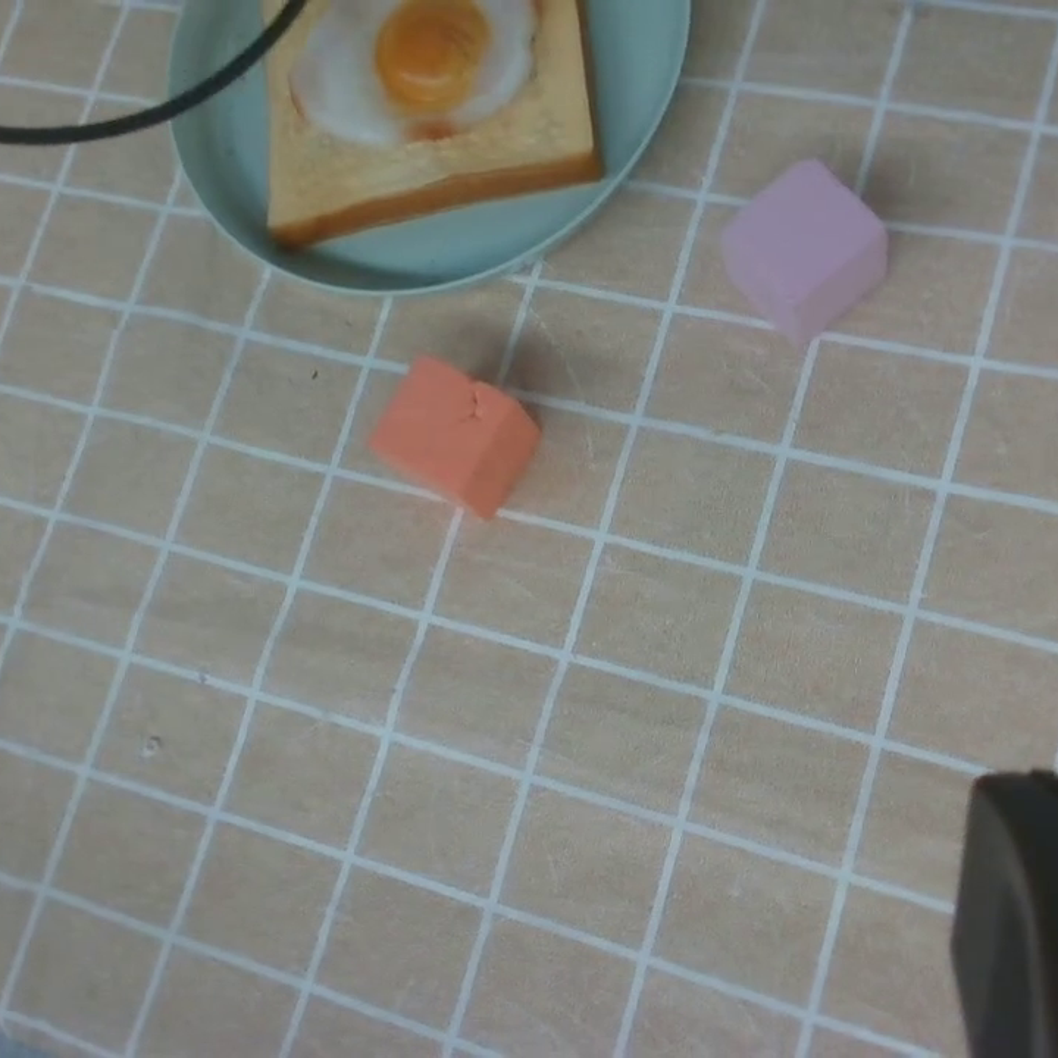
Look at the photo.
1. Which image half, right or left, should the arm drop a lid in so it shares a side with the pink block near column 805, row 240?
right
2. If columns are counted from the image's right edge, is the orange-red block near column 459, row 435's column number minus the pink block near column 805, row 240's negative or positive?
positive
